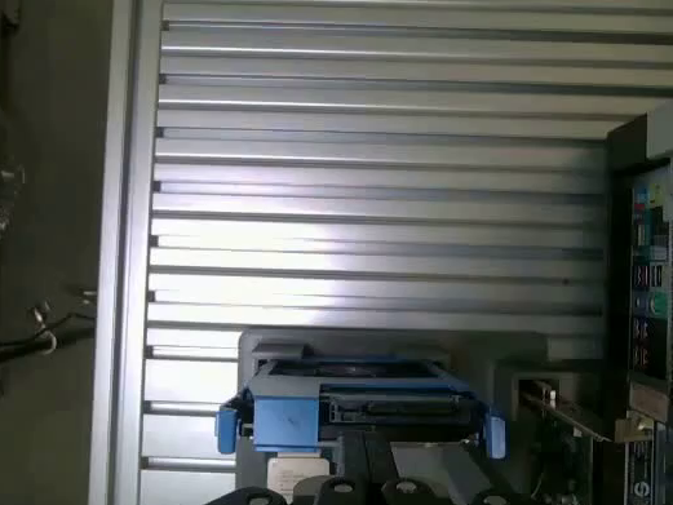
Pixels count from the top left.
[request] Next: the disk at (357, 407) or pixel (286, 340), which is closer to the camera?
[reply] the disk at (357, 407)
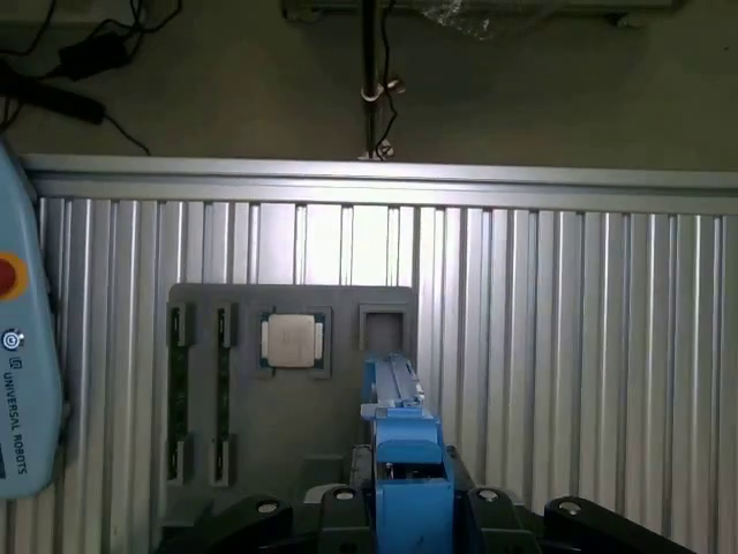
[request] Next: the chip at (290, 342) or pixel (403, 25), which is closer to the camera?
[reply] the chip at (290, 342)
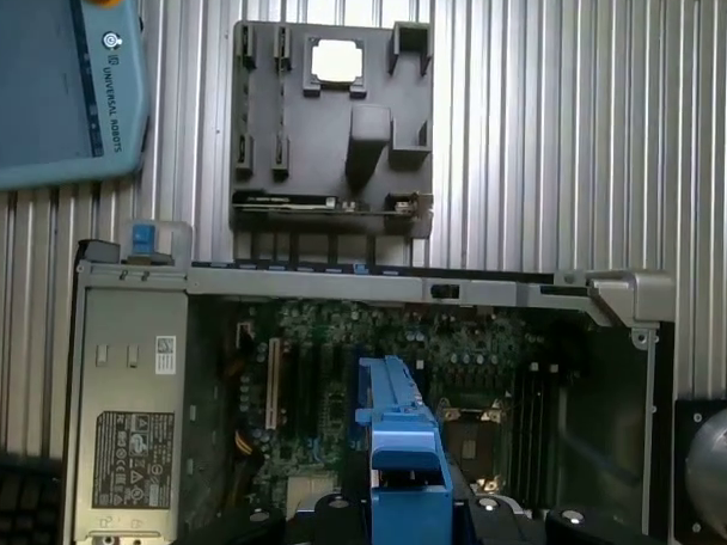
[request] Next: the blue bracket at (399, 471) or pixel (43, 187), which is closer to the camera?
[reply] the blue bracket at (399, 471)
